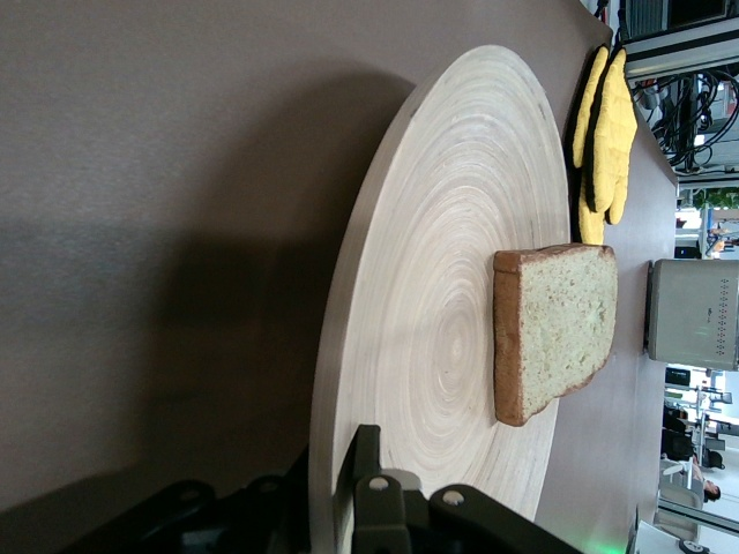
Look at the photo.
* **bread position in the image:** 560,329
